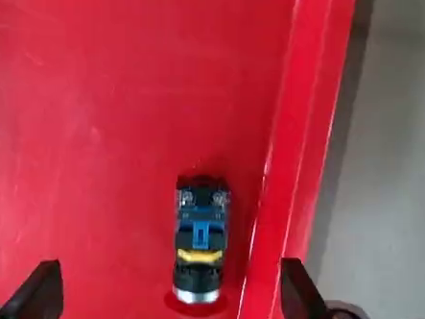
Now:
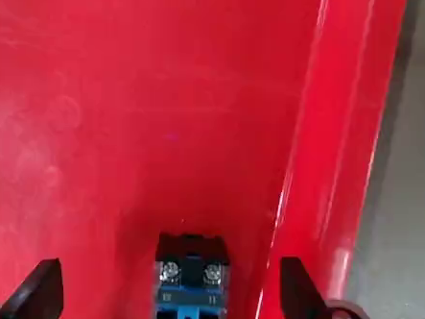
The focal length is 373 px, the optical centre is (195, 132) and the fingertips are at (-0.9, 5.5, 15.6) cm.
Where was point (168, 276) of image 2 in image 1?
[186, 201]
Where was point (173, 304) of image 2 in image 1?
[189, 220]
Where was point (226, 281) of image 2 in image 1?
[228, 204]
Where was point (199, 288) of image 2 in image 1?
[208, 208]
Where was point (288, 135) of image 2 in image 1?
[273, 100]
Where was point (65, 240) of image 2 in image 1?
[108, 183]
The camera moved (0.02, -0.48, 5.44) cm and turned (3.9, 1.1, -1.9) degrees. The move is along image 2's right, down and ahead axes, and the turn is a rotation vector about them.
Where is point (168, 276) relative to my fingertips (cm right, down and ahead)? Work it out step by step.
In image 1: (186, 201)
Lens distortion: small
Corrected for the turn = (186, 201) rotated by (-3.9, -1.1, 1.9) degrees = (176, 227)
Parallax in y = 227 − 276 = -49 px
Pixels from centre = 227 − 132 = 95 px
Depth = (focal length × move down − pixels from centre × move ahead) ÷ parallax = (373 × (-0.48) − 95 × 5.44) ÷ (-49) = (-179.04 − 516.8) ÷ (-49) = -695.84 ÷ (-49) = 14.2 cm
Right of the camera = (x − centre x) × depth ÷ focal length = (168 − 195) × 14.2 ÷ 373 = -1.0 cm
Down from the camera = (y − centre y) × depth ÷ focal length = (276 − 132) × 14.2 ÷ 373 = 5.5 cm
From the fingertips = (right, down, depth) − fingertips = (-1.0, 5.5, 14.2) − (-0.9, 5.5, 15.6) = (-0.1, 0.0, -1.4) cm
Between the fingers? yes
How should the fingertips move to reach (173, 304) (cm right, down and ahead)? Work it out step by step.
In image 1: (189, 220)
Lens distortion: small
Corrected for the turn = (189, 220) rotated by (-3.9, -1.1, 1.9) degrees = (178, 247)
Parallax in y = 247 − 304 = -57 px
Pixels from centre = 247 − 132 = 115 px
Depth = (focal length × move down − pixels from centre × move ahead) ÷ parallax = (373 × (-0.48) − 115 × 5.44) ÷ (-57) = (-179.04 − 625.6) ÷ (-57) = -804.64 ÷ (-57) = 14.1 cm
Right of the camera = (x − centre x) × depth ÷ focal length = (173 − 195) × 14.1 ÷ 373 = -0.8 cm
Down from the camera = (y − centre y) × depth ÷ focal length = (304 − 132) × 14.1 ÷ 373 = 6.5 cm
From the fingertips = (right, down, depth) − fingertips = (-0.8, 6.5, 14.1) − (-0.9, 5.5, 15.6) = (0.1, 1.0, -1.5) cm
Between the fingers? yes
